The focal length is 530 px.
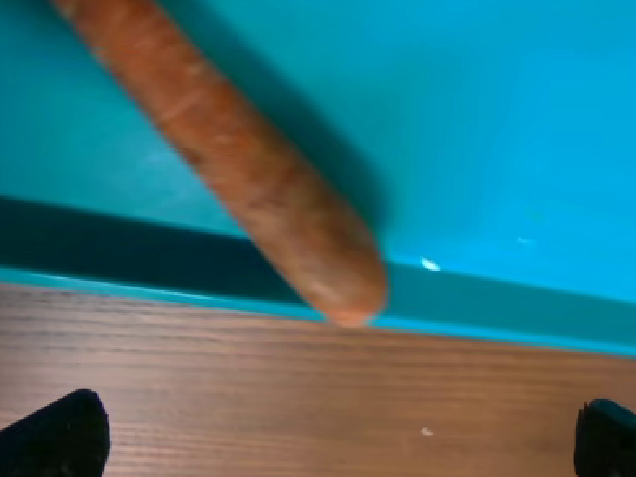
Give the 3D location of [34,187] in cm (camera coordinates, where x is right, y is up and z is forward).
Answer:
(-7.0, 1.3, 13.4)

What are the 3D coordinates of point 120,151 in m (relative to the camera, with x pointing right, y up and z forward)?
(-0.048, 0.021, 0.132)

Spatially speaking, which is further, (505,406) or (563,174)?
(505,406)

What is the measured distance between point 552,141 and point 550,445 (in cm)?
19.1

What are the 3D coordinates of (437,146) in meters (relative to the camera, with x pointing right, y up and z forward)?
(0.033, 0.026, 0.146)

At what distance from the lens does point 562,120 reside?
0.147 m

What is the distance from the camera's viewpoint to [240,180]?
0.383ft

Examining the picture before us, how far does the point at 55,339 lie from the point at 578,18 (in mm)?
177

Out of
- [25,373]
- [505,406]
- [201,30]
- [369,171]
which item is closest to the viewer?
[201,30]

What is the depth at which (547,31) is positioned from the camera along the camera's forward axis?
13.0 centimetres

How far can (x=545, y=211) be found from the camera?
0.549ft

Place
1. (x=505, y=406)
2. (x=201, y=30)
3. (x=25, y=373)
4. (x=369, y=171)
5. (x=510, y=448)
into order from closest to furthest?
1. (x=201, y=30)
2. (x=369, y=171)
3. (x=25, y=373)
4. (x=505, y=406)
5. (x=510, y=448)

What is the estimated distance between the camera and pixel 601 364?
9.18 inches

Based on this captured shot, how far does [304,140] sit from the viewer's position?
0.453 ft

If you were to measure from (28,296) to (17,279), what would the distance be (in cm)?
2.6

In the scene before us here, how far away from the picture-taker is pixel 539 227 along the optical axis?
0.171 metres

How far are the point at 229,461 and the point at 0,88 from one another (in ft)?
0.563

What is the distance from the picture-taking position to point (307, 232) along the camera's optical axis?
12.6cm

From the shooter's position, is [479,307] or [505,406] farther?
[505,406]

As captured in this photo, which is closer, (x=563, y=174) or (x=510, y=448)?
(x=563, y=174)

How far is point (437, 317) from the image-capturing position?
0.581 feet

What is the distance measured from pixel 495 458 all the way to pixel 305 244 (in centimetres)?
20.4

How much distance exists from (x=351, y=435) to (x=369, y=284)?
120mm
